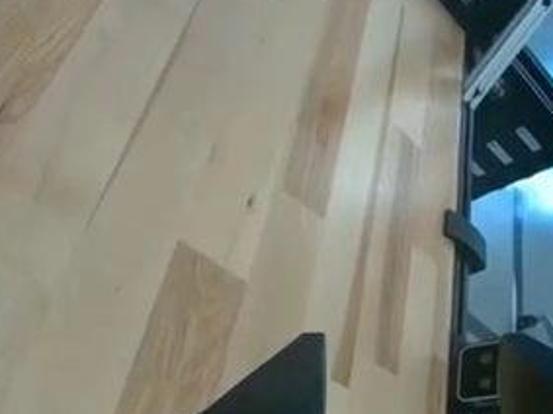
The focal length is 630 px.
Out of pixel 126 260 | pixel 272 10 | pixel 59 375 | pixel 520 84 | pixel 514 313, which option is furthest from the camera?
pixel 514 313

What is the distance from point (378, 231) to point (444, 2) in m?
0.35

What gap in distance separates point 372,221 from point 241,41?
14.9cm

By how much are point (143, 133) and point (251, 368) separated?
0.13 m

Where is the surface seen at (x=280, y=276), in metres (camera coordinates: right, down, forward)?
(0.003, 0.040, 0.369)

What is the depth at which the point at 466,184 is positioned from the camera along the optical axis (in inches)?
22.48

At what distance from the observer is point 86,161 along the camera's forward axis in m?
0.31

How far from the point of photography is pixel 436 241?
0.50 m

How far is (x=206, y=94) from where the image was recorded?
38.4 cm

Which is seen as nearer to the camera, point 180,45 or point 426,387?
point 180,45

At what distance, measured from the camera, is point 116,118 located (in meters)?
0.33

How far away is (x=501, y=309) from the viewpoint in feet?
7.22

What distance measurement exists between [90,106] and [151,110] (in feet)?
0.11

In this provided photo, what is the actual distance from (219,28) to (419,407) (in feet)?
0.91

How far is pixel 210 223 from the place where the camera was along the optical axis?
0.35m

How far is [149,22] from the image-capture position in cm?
37.5

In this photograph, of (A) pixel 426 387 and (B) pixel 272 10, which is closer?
(A) pixel 426 387

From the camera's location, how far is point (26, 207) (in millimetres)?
285

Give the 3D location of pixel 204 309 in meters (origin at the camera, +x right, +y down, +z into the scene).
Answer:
(-0.036, 0.052, 0.326)

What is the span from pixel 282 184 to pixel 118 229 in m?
0.12

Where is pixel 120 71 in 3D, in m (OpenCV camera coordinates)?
(-0.079, -0.070, 0.348)

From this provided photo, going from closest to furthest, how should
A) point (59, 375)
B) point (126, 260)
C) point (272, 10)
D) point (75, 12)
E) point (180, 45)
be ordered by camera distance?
1. point (59, 375)
2. point (126, 260)
3. point (75, 12)
4. point (180, 45)
5. point (272, 10)

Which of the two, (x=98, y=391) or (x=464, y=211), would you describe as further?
(x=464, y=211)
